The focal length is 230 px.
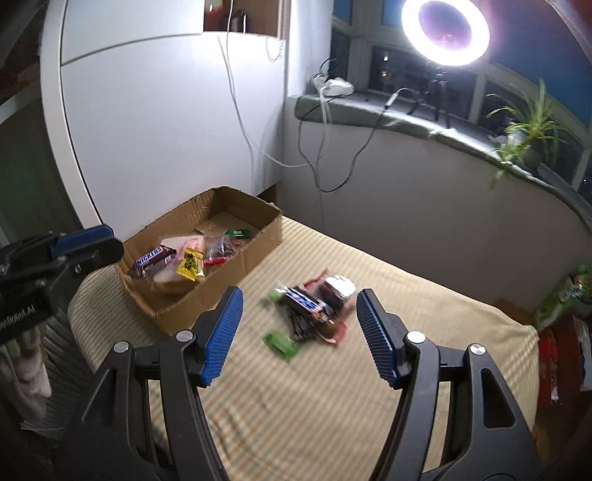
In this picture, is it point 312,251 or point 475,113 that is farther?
point 475,113

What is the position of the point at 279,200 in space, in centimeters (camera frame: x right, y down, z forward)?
(-7.2, -13.7, 90.4)

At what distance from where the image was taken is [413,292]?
1.075 feet

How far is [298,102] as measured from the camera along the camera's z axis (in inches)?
24.84

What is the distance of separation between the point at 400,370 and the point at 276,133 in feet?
2.483

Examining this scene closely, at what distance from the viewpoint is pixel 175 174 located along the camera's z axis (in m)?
0.452

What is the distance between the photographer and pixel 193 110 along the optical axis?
41.5cm

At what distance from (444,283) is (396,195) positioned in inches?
14.62

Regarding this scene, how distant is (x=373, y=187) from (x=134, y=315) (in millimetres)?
676

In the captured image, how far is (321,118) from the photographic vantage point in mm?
614

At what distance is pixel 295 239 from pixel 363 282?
14.4cm

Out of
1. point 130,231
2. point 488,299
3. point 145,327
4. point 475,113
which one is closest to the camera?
point 145,327

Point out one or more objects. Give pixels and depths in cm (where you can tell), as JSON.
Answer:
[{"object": "green bag", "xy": [566, 296]}, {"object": "ring light", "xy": [446, 27]}, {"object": "open cardboard box", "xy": [258, 249], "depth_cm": 34.0}, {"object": "green packet", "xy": [281, 344], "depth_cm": 26.3}, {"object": "plant", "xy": [525, 133]}, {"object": "yellow packet", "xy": [190, 268], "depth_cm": 28.2}]

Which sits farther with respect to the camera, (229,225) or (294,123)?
(294,123)

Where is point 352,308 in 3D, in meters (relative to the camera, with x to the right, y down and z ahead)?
(0.076, 0.101, 0.297)

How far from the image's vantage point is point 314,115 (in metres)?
0.619

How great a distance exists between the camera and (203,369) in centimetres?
6.3

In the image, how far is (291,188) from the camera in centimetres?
83.9
